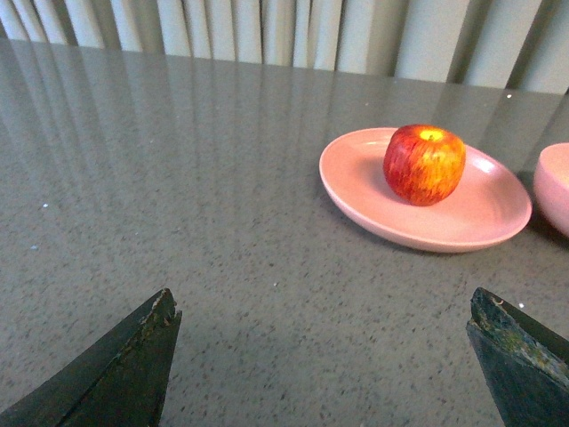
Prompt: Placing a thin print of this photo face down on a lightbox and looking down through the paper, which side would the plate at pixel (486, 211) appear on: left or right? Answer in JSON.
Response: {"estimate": "left"}

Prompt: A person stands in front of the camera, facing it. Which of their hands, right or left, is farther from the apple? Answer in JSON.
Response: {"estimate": "right"}

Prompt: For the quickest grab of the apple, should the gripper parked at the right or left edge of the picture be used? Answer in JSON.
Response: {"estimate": "right"}

